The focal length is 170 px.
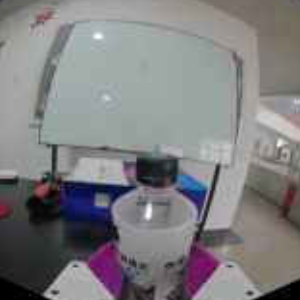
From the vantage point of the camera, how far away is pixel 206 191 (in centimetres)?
47.5

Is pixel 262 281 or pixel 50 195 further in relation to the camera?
pixel 262 281

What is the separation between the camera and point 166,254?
8.8 centimetres

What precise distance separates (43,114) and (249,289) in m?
1.066

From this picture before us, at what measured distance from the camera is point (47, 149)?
124.6cm

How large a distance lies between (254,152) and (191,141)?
4441 millimetres

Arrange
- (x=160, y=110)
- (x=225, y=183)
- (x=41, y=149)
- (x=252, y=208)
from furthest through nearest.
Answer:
(x=252, y=208) → (x=225, y=183) → (x=41, y=149) → (x=160, y=110)

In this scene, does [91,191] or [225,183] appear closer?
[91,191]

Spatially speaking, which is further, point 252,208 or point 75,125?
point 252,208

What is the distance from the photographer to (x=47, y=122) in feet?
2.725

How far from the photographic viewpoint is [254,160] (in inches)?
173.26

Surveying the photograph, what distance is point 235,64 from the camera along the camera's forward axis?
1.041 metres

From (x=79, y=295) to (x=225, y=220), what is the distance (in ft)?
6.444

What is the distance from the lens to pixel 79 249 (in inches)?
10.88

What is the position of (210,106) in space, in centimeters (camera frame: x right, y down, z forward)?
(38.1, -28.6, 100.4)

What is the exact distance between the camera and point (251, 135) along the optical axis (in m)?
1.525

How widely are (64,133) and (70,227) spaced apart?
2.141ft

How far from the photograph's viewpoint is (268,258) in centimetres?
120.8

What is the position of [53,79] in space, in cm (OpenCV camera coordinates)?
(-57.9, -44.8, 82.5)

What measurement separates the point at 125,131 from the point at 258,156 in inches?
187.87

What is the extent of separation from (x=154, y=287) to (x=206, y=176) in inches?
59.76

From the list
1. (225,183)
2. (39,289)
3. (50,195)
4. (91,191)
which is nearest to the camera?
(39,289)

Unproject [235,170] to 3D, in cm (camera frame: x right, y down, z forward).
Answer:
(87.1, 18.1, 155.1)
